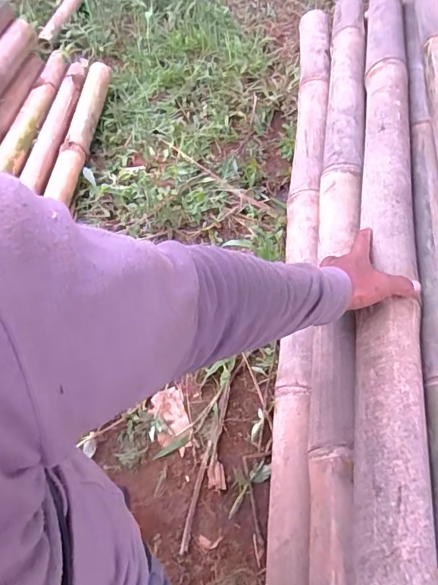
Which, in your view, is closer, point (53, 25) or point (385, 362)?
point (385, 362)

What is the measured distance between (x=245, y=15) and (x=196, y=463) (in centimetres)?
128.0

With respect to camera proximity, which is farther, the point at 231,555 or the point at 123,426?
the point at 123,426

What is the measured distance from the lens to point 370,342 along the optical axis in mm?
532

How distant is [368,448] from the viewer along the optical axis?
0.464m

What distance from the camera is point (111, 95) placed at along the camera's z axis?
1027mm

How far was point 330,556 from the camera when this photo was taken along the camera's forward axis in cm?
48.0

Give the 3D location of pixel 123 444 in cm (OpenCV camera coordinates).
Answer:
(-13.6, 21.6, 65.5)

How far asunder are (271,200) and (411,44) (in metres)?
0.460

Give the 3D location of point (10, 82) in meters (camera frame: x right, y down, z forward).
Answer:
(-0.431, -0.433, 0.925)

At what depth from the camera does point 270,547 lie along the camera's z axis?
55.6 cm

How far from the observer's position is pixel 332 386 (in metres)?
0.577

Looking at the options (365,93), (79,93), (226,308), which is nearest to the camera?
(226,308)

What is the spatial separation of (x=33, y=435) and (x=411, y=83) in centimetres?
98.7

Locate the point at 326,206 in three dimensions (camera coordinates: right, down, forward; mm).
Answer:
(178, -143, 752)

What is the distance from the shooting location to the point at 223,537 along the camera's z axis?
606mm

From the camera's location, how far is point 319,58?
3.476 ft

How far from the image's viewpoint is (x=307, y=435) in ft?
1.912

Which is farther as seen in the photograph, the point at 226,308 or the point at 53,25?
the point at 53,25

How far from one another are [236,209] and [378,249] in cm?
34.9

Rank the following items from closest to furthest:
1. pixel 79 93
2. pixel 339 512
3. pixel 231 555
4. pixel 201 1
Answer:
1. pixel 339 512
2. pixel 231 555
3. pixel 79 93
4. pixel 201 1

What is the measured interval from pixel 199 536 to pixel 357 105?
2.523 ft

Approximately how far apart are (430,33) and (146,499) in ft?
3.369
